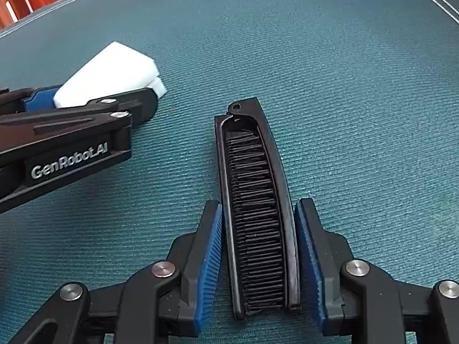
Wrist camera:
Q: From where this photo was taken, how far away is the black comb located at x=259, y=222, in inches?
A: About 4.4 inches
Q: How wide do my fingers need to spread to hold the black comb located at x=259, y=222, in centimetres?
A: About 2.5 centimetres
